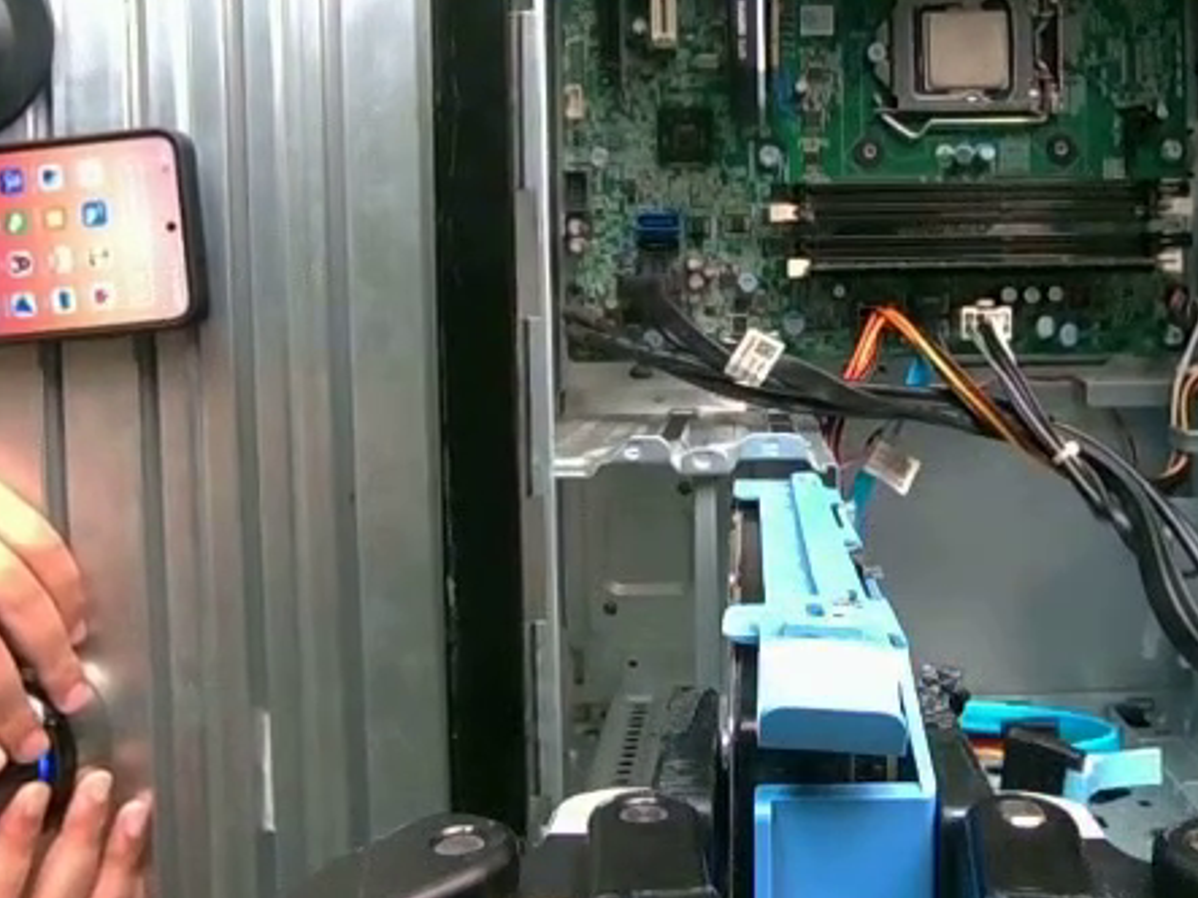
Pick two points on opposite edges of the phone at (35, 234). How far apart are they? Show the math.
Real size ≈ 7.7 cm
Edges: (27, 144), (46, 338)
Size in pixels = √((46 - 27)² + (338 - 144)²) = 195 px
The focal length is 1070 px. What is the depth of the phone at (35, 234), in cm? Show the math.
Distance from the camera = focal length × real size / size in pixels = 1070 × 7.7 / 195 = 42.3 cm
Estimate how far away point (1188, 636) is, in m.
0.315
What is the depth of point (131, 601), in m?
0.436
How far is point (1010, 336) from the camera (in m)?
0.417
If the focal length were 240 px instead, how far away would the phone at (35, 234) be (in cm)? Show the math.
Distance from the camera = focal length × real size / size in pixels = 240 × 7.7 / 195 = 9.5 cm
